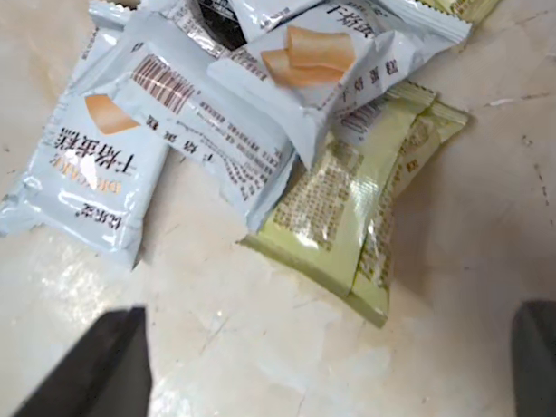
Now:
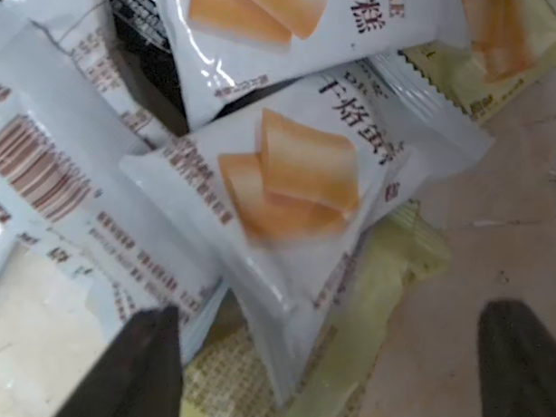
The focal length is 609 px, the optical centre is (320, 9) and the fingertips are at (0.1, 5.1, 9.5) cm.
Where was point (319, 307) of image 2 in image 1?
[322, 109]
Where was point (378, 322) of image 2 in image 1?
[395, 151]
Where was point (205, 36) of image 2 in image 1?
out of view
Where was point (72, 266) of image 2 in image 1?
[200, 155]
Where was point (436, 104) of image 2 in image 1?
[413, 7]
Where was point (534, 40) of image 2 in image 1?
out of view
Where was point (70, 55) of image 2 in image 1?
[172, 20]
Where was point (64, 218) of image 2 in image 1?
[182, 109]
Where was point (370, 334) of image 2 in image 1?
[390, 158]
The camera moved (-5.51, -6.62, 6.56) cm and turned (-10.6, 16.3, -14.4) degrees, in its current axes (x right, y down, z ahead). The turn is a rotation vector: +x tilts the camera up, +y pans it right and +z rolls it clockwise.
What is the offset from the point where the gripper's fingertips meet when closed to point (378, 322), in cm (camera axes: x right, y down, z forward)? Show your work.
Match in image 1: (395, 151)
Lens distortion: small
Without the rotation = (395, 151) rotated by (10.6, -16.3, 14.4) degrees = (199, 29)
Parallax in y = 29 - 322 = -293 px
Pixels from centre = 29 - 9 = 20 px
Depth = (focal length * move down - pixels from centre * move ahead) / parallax = (609 * (-6.62) - 20 * 6.56) / (-293) = (-4031.58 - 131.2) / (-293) = -4162.78 / (-293) = 14.2 cm
Right of the camera: about 1.3 cm
Down from the camera: about 6.8 cm
From the fingertips = (right, down, depth) - fingertips = (1.3, 6.8, 14.2) - (0.1, 5.1, 9.5) = (1.2, 1.7, 4.7) cm
Between the fingers? no
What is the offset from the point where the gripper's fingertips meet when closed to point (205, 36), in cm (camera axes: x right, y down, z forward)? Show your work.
Match in image 1: out of view, so can't triangulate
Depth by eye: about 14.3 cm
Right of the camera = (x - centre x) * depth / focal length = (205 - 320) * 14.3 / 609 = -2.7 cm
Down from the camera = (y - centre y) * depth / focal length = (36 - 9) * 14.3 / 609 = 0.6 cm
From the fingertips = (right, down, depth) - fingertips = (-2.7, 0.6, 14.3) - (0.1, 5.1, 9.5) = (-2.8, -4.5, 4.8) cm
Between the fingers? no
